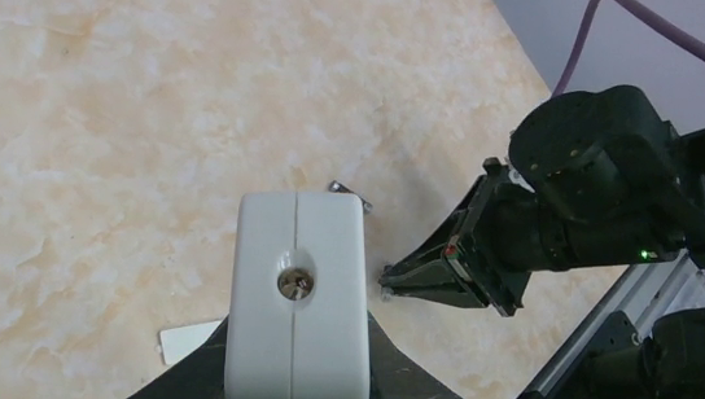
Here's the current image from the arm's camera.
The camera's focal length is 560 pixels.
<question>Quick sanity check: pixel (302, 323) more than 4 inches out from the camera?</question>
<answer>no</answer>
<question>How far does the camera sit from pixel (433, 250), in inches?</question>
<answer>17.7 inches</answer>
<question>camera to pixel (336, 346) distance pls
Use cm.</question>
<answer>7.8 centimeters</answer>
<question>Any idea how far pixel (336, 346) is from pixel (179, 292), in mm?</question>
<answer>331 millimeters</answer>
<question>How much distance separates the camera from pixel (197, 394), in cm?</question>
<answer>8.1 centimeters</answer>
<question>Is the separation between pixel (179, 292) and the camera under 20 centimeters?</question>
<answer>no</answer>
